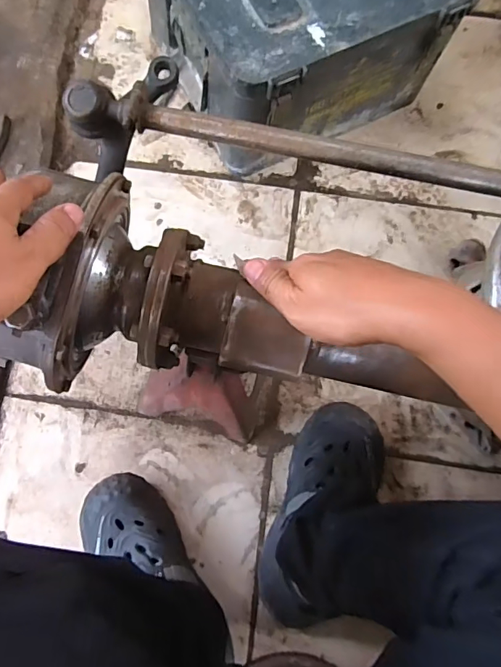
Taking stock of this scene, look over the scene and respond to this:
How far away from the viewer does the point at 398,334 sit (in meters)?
0.28

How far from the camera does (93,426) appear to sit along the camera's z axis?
661mm

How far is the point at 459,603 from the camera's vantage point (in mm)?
345

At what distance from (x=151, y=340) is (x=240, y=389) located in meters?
0.25

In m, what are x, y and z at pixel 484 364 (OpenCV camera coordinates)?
(0.120, 0.015, 0.262)

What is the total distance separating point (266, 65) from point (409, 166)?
26.8 cm

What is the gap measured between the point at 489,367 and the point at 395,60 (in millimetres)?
596

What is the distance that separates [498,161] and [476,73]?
0.17 meters

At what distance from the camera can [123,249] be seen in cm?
38.7

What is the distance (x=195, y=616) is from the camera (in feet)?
1.69

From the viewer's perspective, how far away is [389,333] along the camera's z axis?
28.5 cm

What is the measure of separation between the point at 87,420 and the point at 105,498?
12.3 centimetres

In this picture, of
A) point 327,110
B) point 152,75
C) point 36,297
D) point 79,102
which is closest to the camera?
point 36,297

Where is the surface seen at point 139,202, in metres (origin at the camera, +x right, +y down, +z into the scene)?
(-0.185, -0.215, 0.744)

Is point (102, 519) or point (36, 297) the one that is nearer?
point (36, 297)

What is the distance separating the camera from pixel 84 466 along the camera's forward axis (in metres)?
0.65

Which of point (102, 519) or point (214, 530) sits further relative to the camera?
point (214, 530)

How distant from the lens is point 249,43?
574 millimetres

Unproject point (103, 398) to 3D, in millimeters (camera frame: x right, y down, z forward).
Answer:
(-218, 94, 675)

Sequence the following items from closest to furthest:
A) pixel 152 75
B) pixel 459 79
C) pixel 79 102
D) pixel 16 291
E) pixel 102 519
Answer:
pixel 16 291 → pixel 79 102 → pixel 152 75 → pixel 102 519 → pixel 459 79

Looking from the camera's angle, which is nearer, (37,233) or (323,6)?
(37,233)

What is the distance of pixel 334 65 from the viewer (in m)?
0.61

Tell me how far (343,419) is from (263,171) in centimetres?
41.9
